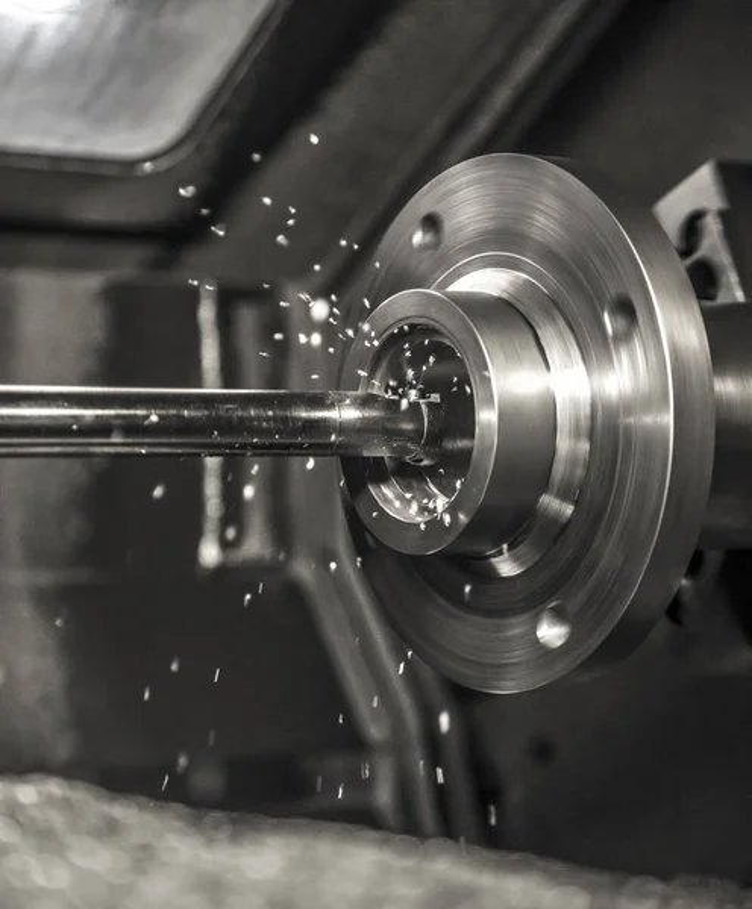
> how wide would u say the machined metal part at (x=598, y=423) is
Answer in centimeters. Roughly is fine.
14 cm.
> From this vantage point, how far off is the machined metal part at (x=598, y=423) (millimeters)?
525 mm.
